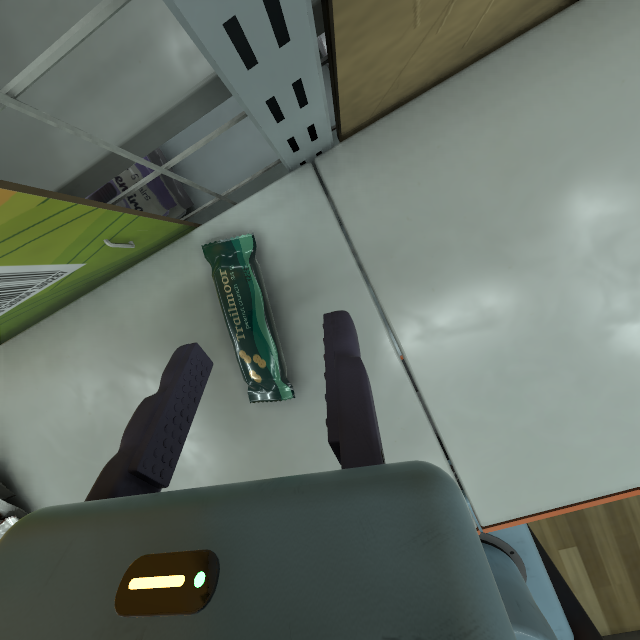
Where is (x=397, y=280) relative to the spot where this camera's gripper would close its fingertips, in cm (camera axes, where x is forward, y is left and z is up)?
(4.5, -4.4, 2.7)

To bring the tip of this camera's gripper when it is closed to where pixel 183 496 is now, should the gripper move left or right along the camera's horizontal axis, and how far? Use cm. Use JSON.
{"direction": "left", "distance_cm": 3.2}

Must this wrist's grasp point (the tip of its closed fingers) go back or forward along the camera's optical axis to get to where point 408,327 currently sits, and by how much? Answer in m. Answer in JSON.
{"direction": "forward", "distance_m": 0.050}

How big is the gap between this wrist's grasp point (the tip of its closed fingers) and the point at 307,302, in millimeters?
57

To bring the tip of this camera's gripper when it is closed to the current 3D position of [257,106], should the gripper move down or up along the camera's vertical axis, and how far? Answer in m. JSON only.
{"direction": "up", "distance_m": 0.077}

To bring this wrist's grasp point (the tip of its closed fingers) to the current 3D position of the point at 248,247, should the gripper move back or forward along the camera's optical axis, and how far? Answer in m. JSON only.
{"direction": "forward", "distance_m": 0.044}

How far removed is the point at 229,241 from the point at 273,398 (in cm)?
10.3

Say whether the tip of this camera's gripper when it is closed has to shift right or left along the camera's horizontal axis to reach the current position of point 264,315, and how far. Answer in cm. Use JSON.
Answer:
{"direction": "left", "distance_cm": 3.6}

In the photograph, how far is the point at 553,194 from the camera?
0.474 ft

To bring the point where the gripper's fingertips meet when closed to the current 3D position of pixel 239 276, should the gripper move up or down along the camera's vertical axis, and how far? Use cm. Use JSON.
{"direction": "up", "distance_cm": 2.9}

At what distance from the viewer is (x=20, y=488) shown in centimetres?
23.9

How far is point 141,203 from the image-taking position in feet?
1.430

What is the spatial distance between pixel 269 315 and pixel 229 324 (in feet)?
0.083

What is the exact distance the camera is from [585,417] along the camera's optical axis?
0.170 metres

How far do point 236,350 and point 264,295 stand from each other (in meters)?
0.039

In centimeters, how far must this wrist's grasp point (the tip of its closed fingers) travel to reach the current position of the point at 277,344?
6.1

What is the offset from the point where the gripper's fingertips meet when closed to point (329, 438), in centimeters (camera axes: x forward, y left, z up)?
(-4.6, 0.0, -2.8)

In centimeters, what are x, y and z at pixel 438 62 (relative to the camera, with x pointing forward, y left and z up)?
(12.4, -5.4, 11.7)

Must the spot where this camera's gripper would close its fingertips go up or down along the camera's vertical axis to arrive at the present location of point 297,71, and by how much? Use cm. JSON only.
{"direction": "up", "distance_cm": 8.3}

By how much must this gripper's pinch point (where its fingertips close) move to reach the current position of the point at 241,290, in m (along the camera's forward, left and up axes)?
(0.043, 0.049, 0.021)
